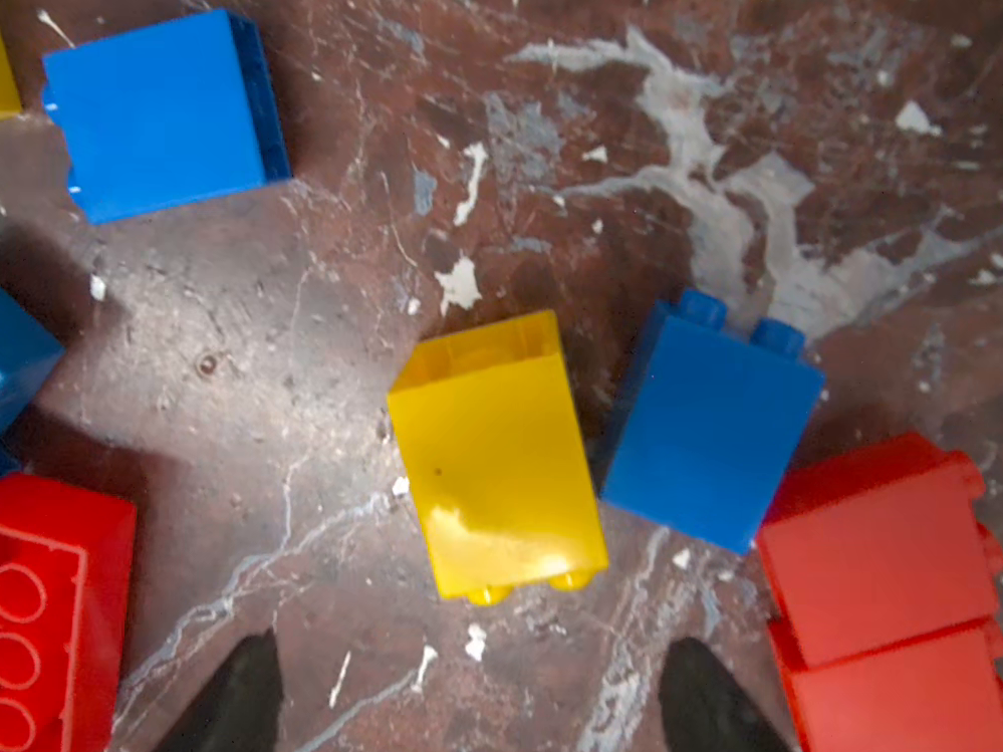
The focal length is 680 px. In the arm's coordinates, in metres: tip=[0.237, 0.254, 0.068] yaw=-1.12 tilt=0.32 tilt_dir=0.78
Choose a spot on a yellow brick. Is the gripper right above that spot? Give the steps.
Yellow brick: at (482, 398)
Spot straight below the gripper: (486, 549)
Gap right in the image ≈ 0.000 m
Gap up in the image ≈ 0.027 m
Image right, in the arm's axes = (cos(yaw), sin(yaw)) = (cos(-1.12), sin(-1.12)) = (0.436, -0.900)
Image up, in the arm's axes = (-sin(yaw), cos(yaw)) = (0.900, 0.436)
Move = gap right × image right + gap up × image up = 0.000 × (0.436, -0.900) + 0.027 × (0.900, 0.436) = (0.024, 0.012) m
New position = tip + move = (0.237, 0.254) + (0.024, 0.012) = (0.261, 0.266) m
Length of the move = √(0.024² + 0.012²) = 0.027 m
Lined up (within 0.02 m)? 0.027 ≥ 0.02, so no
